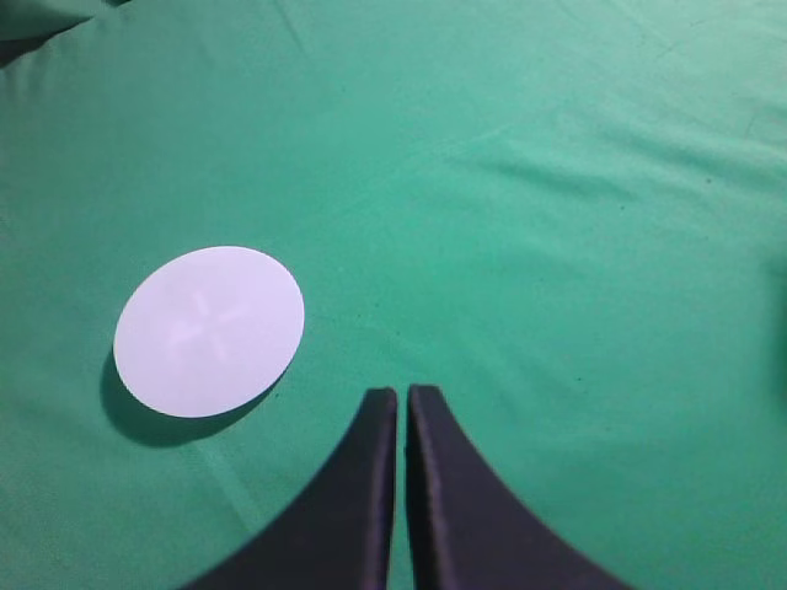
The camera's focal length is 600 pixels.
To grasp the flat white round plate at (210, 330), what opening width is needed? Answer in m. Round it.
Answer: 0.12 metres.
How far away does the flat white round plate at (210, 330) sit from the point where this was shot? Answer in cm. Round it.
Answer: 38 centimetres.
